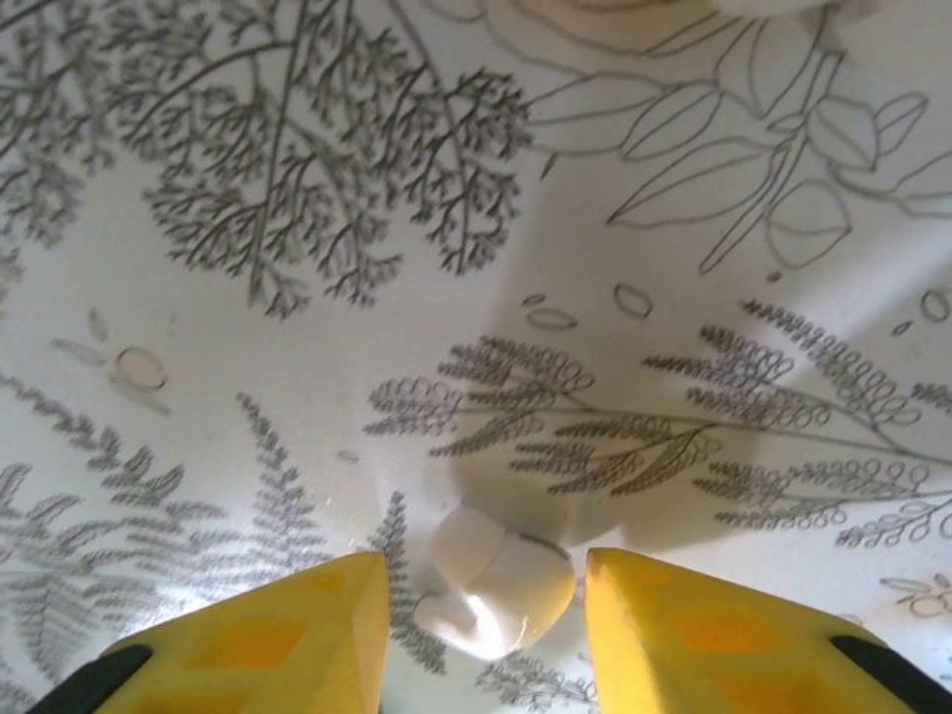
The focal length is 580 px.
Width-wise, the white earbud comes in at 2.2cm.
